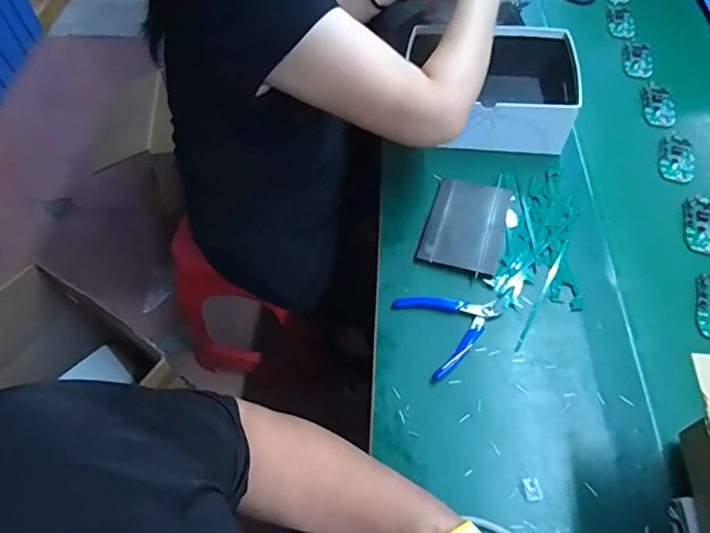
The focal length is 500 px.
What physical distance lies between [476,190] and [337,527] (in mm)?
471

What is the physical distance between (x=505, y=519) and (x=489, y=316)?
220 millimetres

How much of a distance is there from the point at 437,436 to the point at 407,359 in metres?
0.092

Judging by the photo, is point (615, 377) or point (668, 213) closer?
point (615, 377)

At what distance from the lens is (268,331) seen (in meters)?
1.176

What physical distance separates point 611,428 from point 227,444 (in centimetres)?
40.1

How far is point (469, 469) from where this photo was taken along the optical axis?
0.517 meters

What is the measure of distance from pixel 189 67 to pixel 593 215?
1.975ft

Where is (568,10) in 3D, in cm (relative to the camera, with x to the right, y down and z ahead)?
(41.9, -50.4, 99.9)

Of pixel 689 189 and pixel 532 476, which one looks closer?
pixel 532 476

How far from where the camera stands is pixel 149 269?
1435 millimetres

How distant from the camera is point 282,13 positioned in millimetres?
638

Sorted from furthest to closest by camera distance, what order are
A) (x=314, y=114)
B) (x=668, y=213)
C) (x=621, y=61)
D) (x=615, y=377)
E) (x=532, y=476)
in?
(x=621, y=61) → (x=314, y=114) → (x=668, y=213) → (x=615, y=377) → (x=532, y=476)

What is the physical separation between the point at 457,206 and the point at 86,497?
57.1 cm

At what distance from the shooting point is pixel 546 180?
72.9 cm

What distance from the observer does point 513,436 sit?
20.98 inches

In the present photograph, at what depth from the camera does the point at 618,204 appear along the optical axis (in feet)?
2.329

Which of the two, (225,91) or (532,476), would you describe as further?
(225,91)

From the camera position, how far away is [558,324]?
60.7 cm

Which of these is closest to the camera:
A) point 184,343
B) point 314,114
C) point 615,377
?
point 615,377

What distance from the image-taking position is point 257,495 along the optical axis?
1.449ft

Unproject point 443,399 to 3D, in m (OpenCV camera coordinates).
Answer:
(0.098, 0.148, 0.557)

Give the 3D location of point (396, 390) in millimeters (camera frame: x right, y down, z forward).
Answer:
(47, 141, 567)
